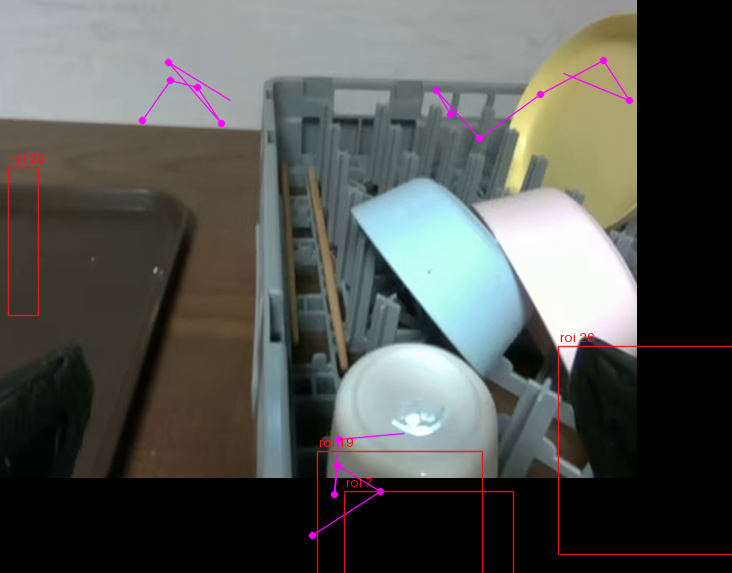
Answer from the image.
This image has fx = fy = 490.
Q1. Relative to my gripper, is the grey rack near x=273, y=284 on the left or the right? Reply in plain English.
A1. Hmm, left.

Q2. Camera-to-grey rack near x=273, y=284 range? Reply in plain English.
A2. Its depth is about 22.3 centimetres.

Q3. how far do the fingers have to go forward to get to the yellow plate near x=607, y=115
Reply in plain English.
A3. Approx. 30.6 centimetres.

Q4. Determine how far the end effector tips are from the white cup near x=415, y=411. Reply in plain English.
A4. That's about 8.8 centimetres.

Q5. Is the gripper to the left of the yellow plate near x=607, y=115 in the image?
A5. yes

